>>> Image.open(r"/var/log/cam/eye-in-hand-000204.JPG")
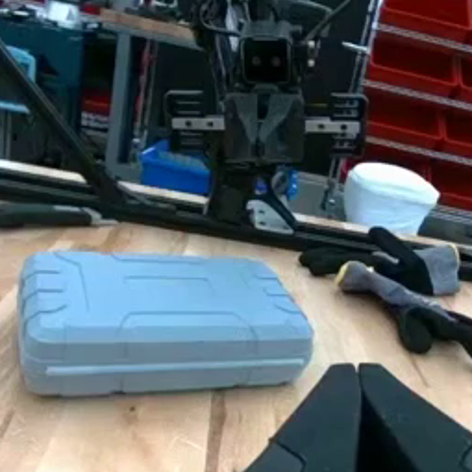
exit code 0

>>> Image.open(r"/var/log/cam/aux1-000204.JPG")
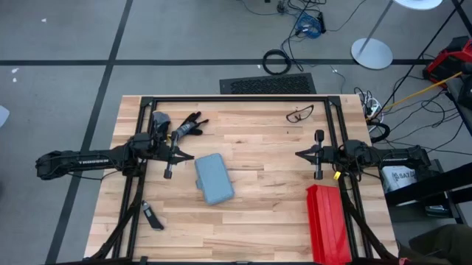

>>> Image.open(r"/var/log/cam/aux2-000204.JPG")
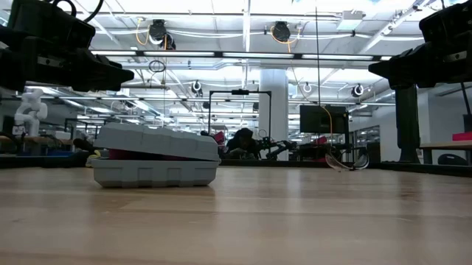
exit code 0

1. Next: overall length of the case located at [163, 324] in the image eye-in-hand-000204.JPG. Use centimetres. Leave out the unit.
18.3
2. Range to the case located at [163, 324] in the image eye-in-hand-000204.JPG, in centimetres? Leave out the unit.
37.9
